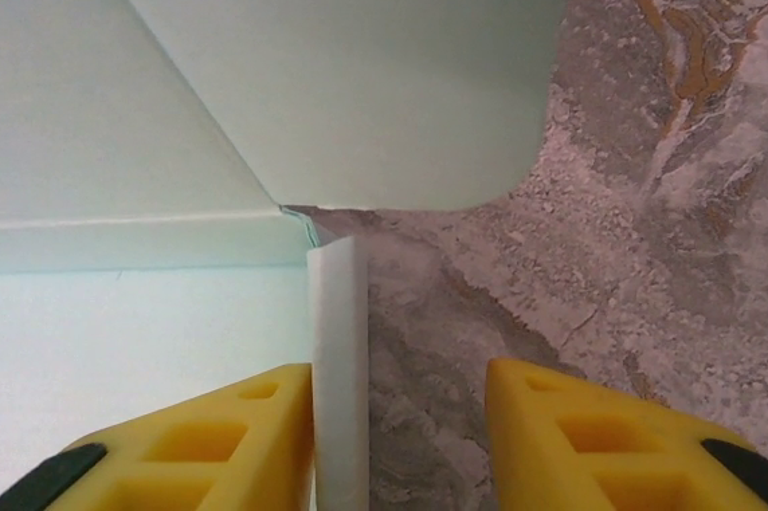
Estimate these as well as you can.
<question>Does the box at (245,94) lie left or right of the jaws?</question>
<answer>left</answer>
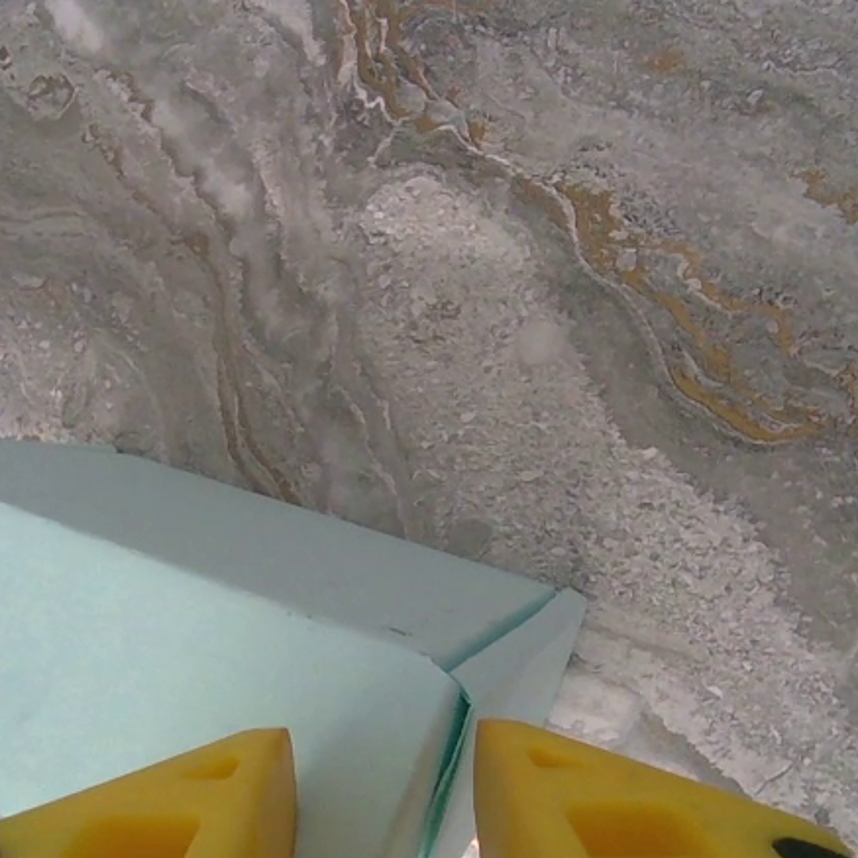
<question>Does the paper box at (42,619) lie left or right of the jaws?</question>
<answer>left</answer>
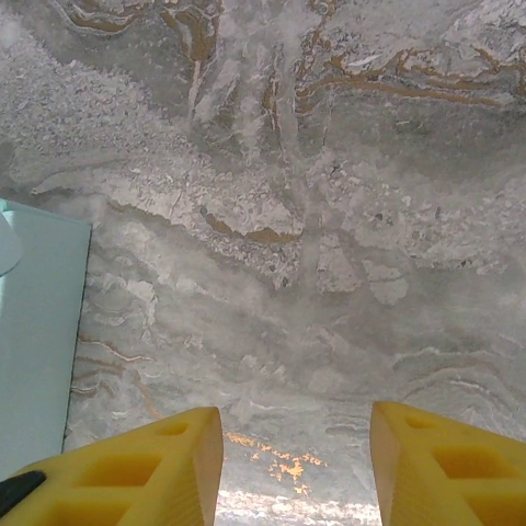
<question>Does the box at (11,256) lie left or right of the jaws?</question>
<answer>left</answer>
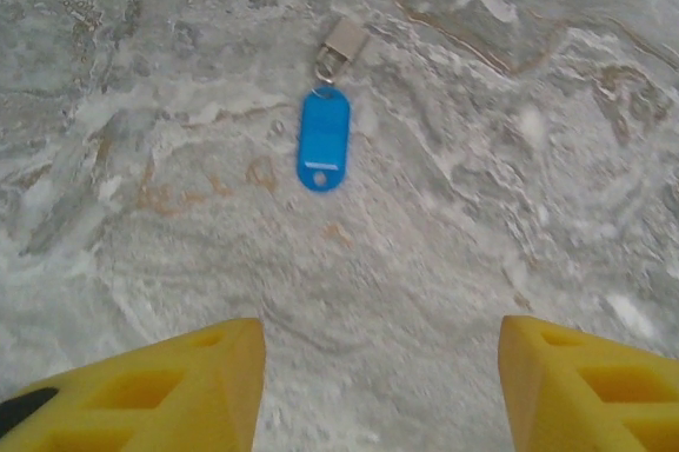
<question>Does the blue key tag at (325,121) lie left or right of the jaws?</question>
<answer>left</answer>
